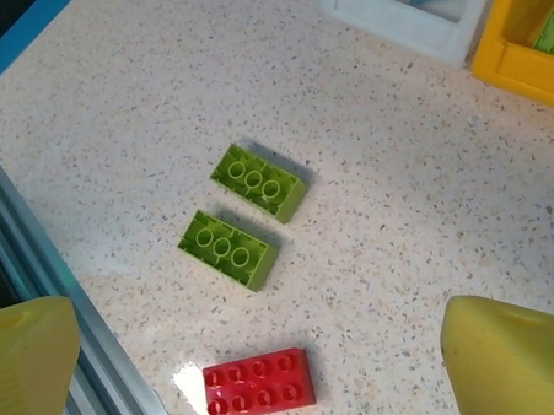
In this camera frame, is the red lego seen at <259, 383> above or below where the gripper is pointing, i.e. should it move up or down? Down
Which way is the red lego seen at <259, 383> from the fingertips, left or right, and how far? Right 0.3 centimetres
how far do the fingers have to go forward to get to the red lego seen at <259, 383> About 12.4 centimetres
